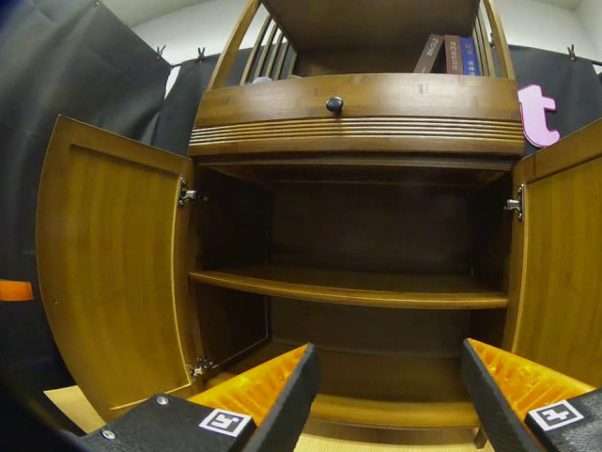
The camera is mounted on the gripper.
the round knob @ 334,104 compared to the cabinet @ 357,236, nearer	round knob
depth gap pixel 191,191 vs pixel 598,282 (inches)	14
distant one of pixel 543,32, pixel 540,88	pixel 543,32
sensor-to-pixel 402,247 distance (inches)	29
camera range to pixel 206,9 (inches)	77
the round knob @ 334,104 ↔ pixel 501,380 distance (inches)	18
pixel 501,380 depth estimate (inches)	4
